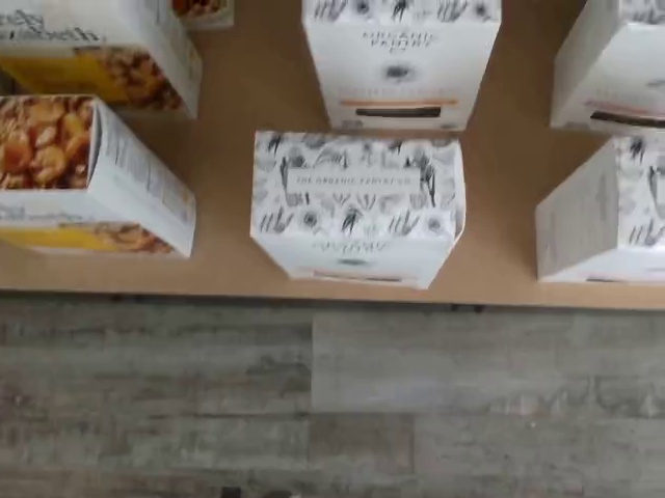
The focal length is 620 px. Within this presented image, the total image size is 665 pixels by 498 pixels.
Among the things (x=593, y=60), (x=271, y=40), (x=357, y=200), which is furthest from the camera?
(x=271, y=40)

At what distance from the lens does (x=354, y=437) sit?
1.910ft

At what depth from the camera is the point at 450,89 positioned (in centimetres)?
47.2

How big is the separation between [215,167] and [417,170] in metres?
0.261

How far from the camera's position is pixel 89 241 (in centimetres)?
47.3

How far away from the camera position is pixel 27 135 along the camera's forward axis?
0.358 meters

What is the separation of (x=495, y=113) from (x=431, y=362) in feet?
0.770

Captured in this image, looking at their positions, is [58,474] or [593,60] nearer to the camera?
[593,60]

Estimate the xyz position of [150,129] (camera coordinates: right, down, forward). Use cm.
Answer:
(-17.3, -11.9, 56.9)

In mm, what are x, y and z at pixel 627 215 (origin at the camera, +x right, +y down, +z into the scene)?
(159, -25, 352)

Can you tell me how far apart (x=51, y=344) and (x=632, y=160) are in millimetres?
536

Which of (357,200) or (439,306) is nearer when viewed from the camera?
(357,200)

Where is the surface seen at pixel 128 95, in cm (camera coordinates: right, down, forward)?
(-17.6, -13.6, 51.9)

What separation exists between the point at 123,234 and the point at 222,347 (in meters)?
0.189

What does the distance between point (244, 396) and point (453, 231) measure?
1.056 ft

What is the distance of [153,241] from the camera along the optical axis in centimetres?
47.8

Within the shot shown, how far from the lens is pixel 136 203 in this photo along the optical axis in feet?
1.367

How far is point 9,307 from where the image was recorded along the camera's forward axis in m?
0.626

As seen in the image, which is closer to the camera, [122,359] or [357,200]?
[357,200]

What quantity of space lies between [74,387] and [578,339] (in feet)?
1.576

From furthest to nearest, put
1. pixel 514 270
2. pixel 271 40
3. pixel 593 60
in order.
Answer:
pixel 271 40 → pixel 514 270 → pixel 593 60

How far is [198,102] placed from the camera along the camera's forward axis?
57.3cm

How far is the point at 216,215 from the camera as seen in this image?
1.812ft
